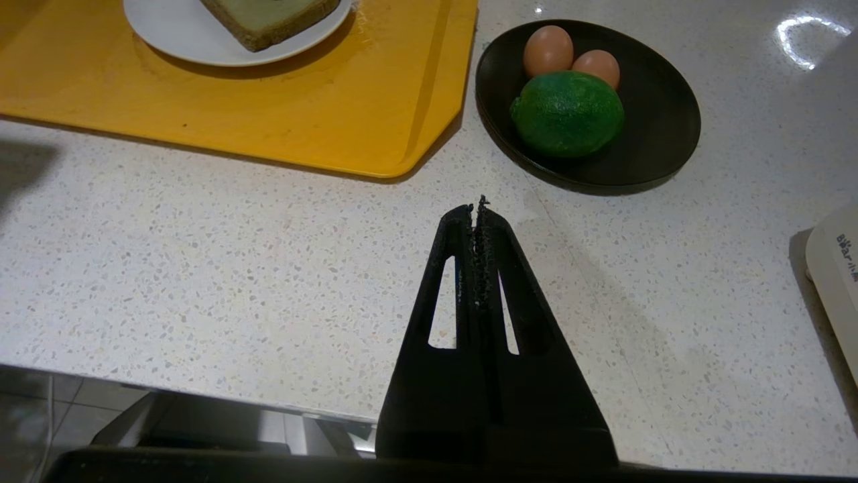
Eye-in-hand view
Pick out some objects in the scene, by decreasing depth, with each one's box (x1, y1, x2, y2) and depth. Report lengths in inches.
- white plate: [124, 0, 351, 66]; 15.0 in
- yellow tray: [0, 0, 477, 178]; 14.7 in
- black plate: [476, 19, 700, 189]; 14.5 in
- brown egg: [523, 25, 573, 77]; 13.9 in
- brown egg: [571, 50, 620, 90]; 13.5 in
- green avocado: [510, 71, 624, 158]; 11.9 in

